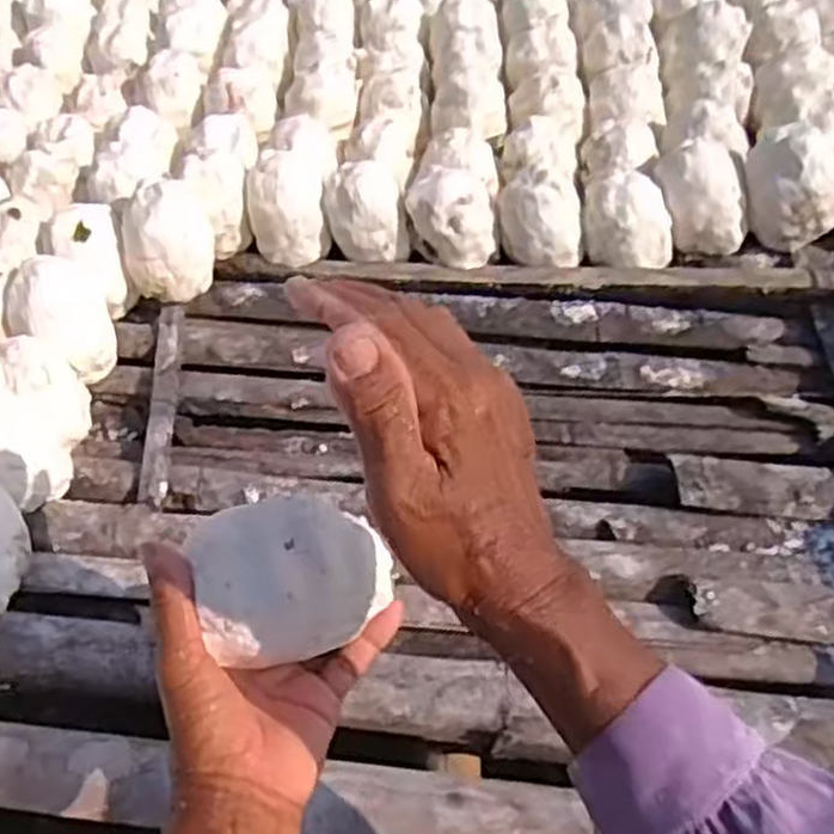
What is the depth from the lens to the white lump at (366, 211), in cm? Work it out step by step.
Edges: (366, 159), (366, 262)
Real size across the view ≈ 10.1 cm
Size in the image = 262 - 159 = 103 px
Focal length ≈ 940 px
Depth = focal length × real size / size in the image = 940 × 10.1 / 103 = 92.2 cm
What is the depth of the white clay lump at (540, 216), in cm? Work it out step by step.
Edges: (541, 164), (541, 267)
Real size across the view ≈ 9.8 cm
Size in the image = 267 - 164 = 103 px
Depth = focal length × real size / size in the image = 940 × 9.8 / 103 = 89.4 cm
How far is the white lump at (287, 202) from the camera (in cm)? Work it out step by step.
Edges: (278, 148), (292, 270)
Real size across the view ≈ 12.1 cm
Size in the image = √((292 - 278)² + (270 - 148)²) = 123 px
Depth = focal length × real size / size in the image = 940 × 12.1 / 123 = 92.5 cm
